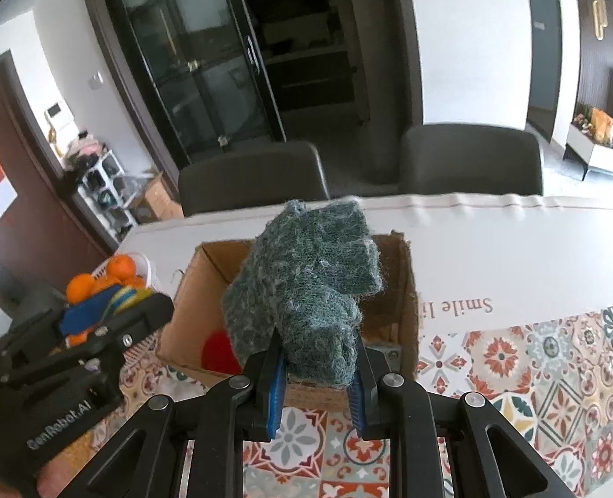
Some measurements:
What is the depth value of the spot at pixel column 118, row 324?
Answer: The spot at pixel column 118, row 324 sits 0.102 m from the camera.
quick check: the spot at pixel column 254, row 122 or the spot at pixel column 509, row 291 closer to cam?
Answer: Of the spot at pixel column 509, row 291 and the spot at pixel column 254, row 122, the one nearer the lens is the spot at pixel column 509, row 291.
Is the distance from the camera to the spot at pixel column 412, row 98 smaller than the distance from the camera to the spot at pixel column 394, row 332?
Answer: No
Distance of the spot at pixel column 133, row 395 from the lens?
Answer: Relative to the camera, the spot at pixel column 133, row 395 sits at a depth of 0.343 m.
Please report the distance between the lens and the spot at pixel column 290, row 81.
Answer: The spot at pixel column 290, row 81 appears at a camera distance of 2.644 m.
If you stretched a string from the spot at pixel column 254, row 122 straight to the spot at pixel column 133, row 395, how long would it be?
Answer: Measured point to point, the spot at pixel column 254, row 122 and the spot at pixel column 133, row 395 are 1.400 m apart.
